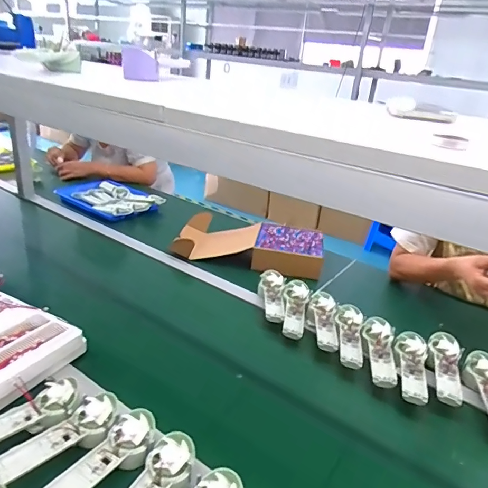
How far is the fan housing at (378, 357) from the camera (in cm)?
83.0
